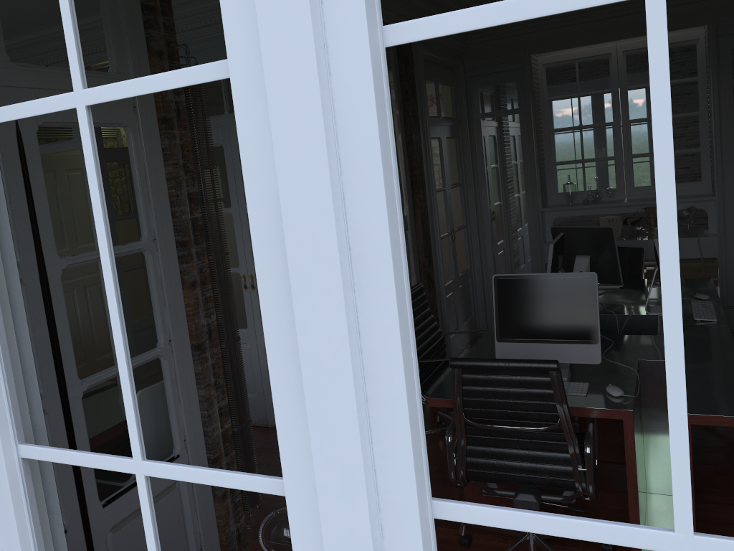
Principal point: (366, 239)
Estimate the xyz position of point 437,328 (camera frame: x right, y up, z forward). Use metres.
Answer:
(0.46, -0.57, 4.11)

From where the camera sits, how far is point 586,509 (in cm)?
316

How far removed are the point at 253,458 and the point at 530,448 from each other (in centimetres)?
128

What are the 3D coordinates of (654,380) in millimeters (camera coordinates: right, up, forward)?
(1388, -679, 3069)

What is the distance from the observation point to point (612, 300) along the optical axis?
4261mm

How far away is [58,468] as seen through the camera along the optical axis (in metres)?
2.09

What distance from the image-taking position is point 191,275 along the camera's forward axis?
2.69m

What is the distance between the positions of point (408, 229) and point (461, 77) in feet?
6.70

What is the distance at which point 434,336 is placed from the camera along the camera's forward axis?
402 cm

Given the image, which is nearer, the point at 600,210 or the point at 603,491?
the point at 603,491

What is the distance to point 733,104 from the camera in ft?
17.5

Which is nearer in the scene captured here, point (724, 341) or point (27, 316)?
point (27, 316)

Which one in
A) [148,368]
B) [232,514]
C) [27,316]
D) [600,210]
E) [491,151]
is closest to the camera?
[27,316]

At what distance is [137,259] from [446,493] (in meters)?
2.10

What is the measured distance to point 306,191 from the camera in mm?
715

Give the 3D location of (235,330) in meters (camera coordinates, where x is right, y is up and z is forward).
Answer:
(-0.60, -0.41, 2.90)

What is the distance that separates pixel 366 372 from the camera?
0.74 m

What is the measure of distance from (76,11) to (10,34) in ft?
2.51

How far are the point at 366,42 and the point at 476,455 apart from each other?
232cm

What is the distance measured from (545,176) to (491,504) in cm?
389

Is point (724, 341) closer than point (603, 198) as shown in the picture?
Yes

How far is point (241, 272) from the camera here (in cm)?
452

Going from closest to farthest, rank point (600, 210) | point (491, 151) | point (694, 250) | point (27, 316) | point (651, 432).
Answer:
point (27, 316) → point (651, 432) → point (694, 250) → point (600, 210) → point (491, 151)
